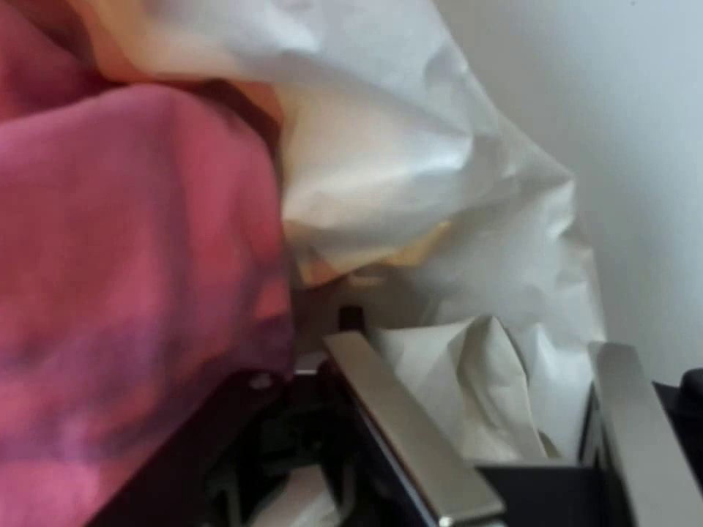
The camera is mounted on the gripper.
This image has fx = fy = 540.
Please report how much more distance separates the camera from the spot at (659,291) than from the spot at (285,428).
around 0.041 metres
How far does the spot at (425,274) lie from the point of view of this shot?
around 0.156 metres
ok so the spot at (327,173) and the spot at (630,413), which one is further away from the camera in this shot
the spot at (327,173)
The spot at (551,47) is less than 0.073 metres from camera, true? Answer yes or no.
no
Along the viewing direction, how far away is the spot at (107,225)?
around 0.112 metres
